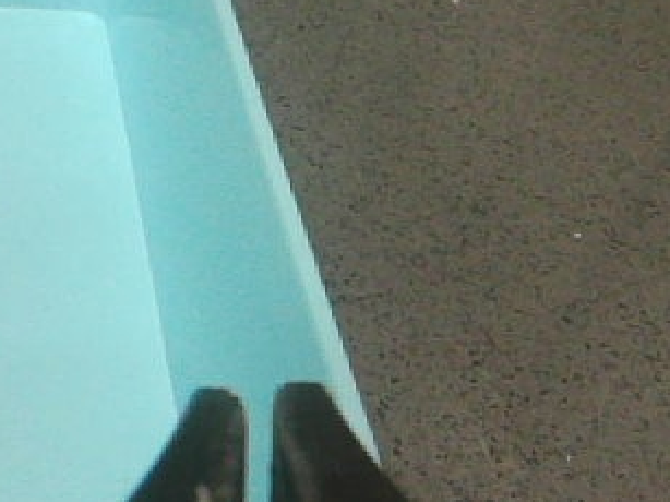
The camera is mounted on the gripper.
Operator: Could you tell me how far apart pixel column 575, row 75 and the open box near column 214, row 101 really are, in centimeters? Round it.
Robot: 27 centimeters
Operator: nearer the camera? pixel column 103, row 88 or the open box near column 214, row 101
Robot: the open box near column 214, row 101
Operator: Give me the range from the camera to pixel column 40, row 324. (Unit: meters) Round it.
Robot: 0.32 meters
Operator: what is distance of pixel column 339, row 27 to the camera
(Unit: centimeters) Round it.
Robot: 48 centimeters
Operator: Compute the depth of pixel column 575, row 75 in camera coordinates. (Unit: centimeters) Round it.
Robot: 50 centimeters
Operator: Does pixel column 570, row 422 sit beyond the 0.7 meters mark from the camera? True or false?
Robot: false
